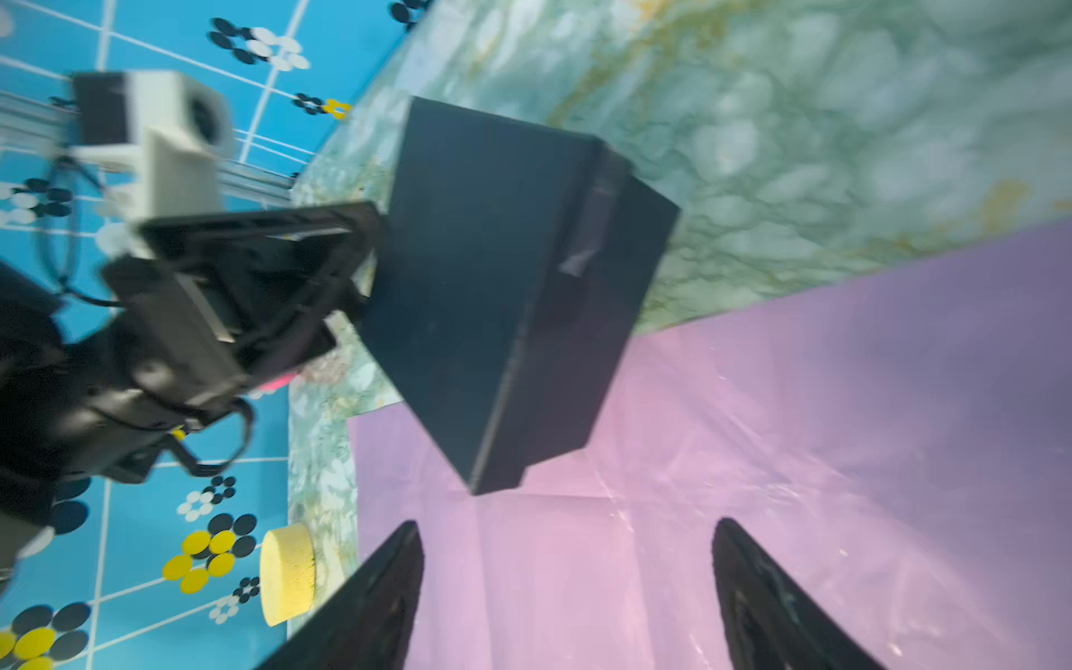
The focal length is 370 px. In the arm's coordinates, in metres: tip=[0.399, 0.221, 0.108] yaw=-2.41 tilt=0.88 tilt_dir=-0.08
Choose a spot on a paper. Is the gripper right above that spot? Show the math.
Paper: pixel (755, 464)
Spot straight below the gripper: (693, 473)
Error right in the picture: about 0.025 m
Error up in the picture: about 0.007 m
Picture right, in the arm's axes = (cos(yaw), sin(yaw)) = (cos(-2.41), sin(-2.41)) = (-0.744, -0.668)
Picture up, in the arm's axes = (-sin(yaw), cos(yaw)) = (0.668, -0.744)
Move = error right * picture right + error up * picture up = 0.025 * (-0.744, -0.668) + 0.007 * (0.668, -0.744) = (-0.014, -0.022) m
Target = tip + move = (0.399, 0.221) + (-0.014, -0.022) = (0.385, 0.199) m
Length of the move = sqrt((-0.014)^2 + (-0.022)^2) = 0.026 m
Lined up (within 0.02 m)? 0.026 >= 0.02, so no
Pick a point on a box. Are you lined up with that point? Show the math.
Box: pixel (494, 278)
Spot straight below the gripper: (693, 473)
Error right in the picture: about -0.045 m
Error up in the picture: about 0.074 m
Picture right, in the arm's axes = (cos(yaw), sin(yaw)) = (cos(-2.41), sin(-2.41)) = (-0.744, -0.668)
Picture up, in the arm's axes = (-sin(yaw), cos(yaw)) = (0.668, -0.744)
Move = error right * picture right + error up * picture up = -0.045 * (-0.744, -0.668) + 0.074 * (0.668, -0.744) = (0.083, -0.025) m
Target = tip + move = (0.399, 0.221) + (0.083, -0.025) = (0.482, 0.196) m
Length of the move = sqrt(0.083^2 + (-0.025)^2) = 0.087 m
Lined up (within 0.02 m)? 0.087 >= 0.02, so no
